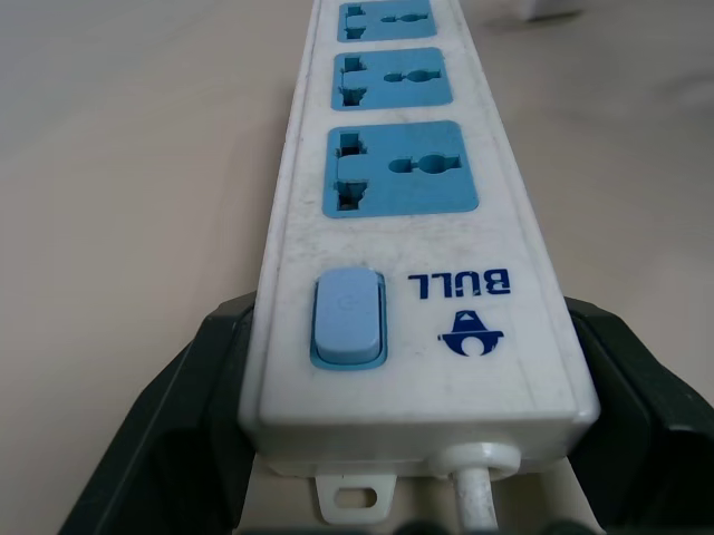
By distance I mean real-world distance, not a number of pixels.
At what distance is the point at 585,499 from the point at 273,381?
0.061 metres

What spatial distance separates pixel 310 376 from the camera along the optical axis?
7.0 cm

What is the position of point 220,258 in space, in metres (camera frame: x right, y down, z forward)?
(-0.044, -0.004, 0.142)

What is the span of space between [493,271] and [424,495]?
0.043m

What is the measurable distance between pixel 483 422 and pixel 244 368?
3.9 centimetres

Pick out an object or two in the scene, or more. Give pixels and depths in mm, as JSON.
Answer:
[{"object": "switch", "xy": [347, 319], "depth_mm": 71}]

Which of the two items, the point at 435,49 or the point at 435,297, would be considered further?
the point at 435,49

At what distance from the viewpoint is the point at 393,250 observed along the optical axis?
0.276 feet

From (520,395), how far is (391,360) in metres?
0.020

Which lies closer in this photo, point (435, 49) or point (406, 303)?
point (406, 303)

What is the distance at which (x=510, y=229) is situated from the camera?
0.084 m

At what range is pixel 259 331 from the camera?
7.5cm

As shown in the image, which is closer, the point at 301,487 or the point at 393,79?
the point at 301,487

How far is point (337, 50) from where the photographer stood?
13.7 centimetres

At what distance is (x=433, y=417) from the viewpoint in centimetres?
6.5

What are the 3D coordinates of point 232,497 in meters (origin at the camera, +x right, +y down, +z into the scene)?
(-0.018, 0.034, 0.064)

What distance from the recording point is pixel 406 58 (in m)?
0.130

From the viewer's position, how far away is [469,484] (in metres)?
0.064
